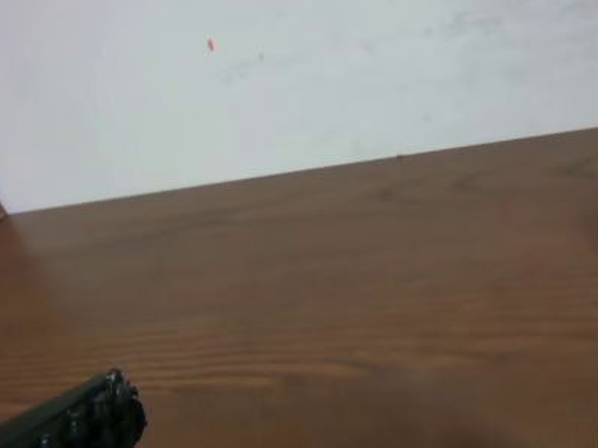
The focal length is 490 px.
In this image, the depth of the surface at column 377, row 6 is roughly 20.8in.
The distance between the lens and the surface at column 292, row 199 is 22.5in.
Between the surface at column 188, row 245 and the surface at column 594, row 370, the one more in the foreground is the surface at column 594, row 370.
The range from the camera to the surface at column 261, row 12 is 21.7in.
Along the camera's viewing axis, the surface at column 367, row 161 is 24.3in out.
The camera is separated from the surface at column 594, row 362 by 10.7in.
